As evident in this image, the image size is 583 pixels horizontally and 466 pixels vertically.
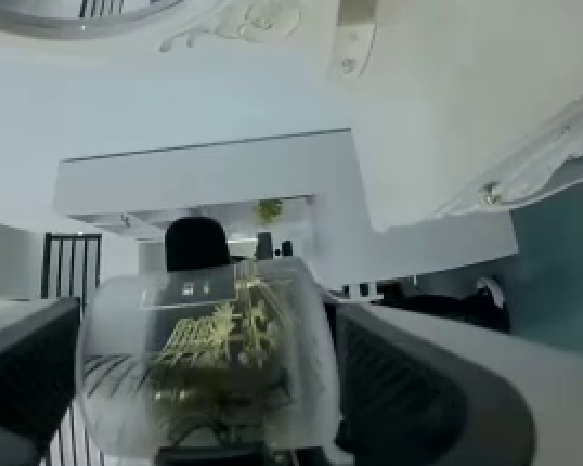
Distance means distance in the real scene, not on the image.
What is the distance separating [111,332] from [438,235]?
135.7 centimetres

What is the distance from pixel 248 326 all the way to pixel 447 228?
1.355m

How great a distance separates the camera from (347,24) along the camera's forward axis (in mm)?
489

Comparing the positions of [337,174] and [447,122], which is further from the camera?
[337,174]

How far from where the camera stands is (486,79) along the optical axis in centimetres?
30.6

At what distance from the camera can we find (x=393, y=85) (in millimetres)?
524

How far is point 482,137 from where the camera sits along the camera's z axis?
34.4cm

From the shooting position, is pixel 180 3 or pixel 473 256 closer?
pixel 180 3

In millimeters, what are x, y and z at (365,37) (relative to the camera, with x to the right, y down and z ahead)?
(148, -333, 524)

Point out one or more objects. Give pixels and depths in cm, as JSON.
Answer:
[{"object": "bottle", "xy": [206, 363], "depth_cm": 9.9}]

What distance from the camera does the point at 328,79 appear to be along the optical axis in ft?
2.080

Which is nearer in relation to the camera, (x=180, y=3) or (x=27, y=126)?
(x=180, y=3)

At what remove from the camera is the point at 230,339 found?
0.340 feet

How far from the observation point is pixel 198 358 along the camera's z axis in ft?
0.326

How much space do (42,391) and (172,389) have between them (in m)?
0.039

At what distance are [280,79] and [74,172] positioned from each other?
103.0cm

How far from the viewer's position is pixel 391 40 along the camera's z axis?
47.6cm

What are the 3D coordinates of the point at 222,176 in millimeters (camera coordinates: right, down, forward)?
(-275, -221, 1293)
